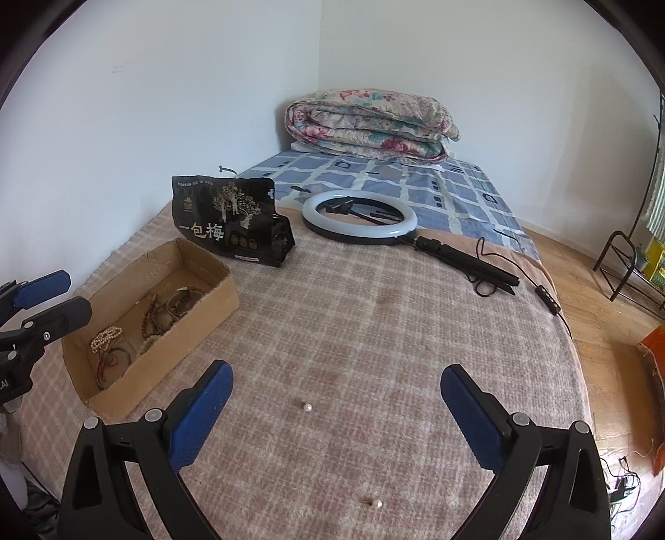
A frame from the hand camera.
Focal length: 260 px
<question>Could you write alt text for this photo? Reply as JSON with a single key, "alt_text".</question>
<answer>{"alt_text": "A bed with a checked beige cover holding a cardboard box of bracelets, a black pouch and a ring light, with robot grippers in the foreground."}</answer>
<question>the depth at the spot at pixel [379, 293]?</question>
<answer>376 mm</answer>
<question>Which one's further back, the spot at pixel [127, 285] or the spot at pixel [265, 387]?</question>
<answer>The spot at pixel [127, 285]</answer>
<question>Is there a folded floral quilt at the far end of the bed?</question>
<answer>Yes, there is.</answer>
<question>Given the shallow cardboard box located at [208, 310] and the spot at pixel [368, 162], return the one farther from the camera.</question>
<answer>The spot at pixel [368, 162]</answer>
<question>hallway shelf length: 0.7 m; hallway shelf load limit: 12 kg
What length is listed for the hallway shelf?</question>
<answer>0.7 m</answer>
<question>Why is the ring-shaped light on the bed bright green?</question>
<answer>The ring-shaped light isn't green; it's white with a black rim.</answer>
